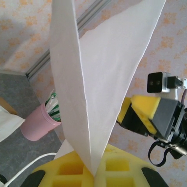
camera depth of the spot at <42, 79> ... 89.1 cm
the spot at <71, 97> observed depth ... 7.3 cm
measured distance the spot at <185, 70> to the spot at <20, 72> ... 81.3 cm
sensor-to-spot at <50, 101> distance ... 56.1 cm
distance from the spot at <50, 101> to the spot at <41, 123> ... 9.8 cm
